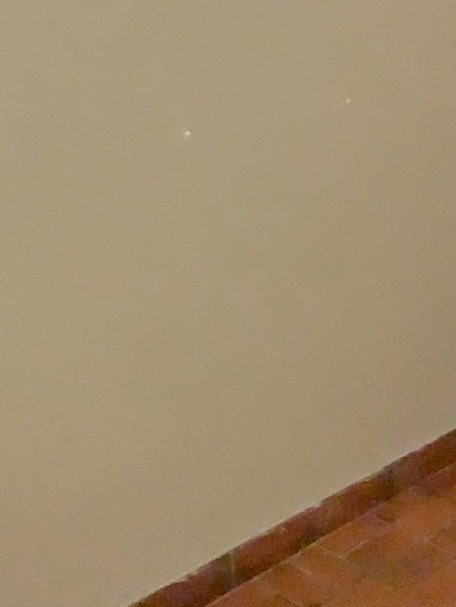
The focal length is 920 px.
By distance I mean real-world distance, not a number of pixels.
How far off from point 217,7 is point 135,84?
0.27 m

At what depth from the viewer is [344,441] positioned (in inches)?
97.3

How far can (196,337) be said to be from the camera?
6.72ft

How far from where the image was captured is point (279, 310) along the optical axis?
221 cm

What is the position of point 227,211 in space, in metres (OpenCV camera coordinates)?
(0.00, -0.20, 2.03)

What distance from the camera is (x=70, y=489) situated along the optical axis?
1.90 meters

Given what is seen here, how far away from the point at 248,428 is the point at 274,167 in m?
0.62

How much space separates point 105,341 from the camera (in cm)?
188

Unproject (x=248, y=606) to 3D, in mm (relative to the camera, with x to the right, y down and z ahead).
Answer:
(44, 693, 2191)

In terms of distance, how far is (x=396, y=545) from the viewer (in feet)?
7.85

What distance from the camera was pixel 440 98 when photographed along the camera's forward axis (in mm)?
2439

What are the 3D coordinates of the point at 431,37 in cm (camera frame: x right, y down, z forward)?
(52, -68, 237)

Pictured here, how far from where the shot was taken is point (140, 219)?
1879 millimetres

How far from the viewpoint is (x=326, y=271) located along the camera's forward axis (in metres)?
2.29
